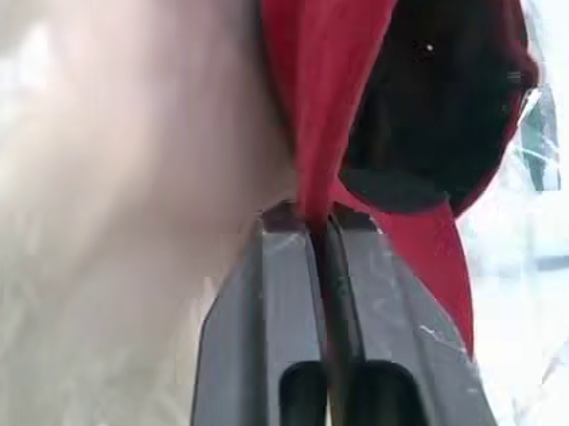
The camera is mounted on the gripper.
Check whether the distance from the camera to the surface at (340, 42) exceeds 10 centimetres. no
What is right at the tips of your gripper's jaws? A red strip of material
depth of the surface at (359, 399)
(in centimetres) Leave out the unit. 6.5
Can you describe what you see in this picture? My grey gripper jaws are up against a red and black item that looks like fabric, with a blurry beige area on the left and a bright whitish area on the right.
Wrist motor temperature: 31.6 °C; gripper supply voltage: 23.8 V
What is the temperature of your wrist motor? 31.6 °C
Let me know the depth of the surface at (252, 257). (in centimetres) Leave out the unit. 7.6
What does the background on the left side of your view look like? A blurry, pale beige surface
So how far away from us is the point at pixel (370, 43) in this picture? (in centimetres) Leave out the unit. 8.5
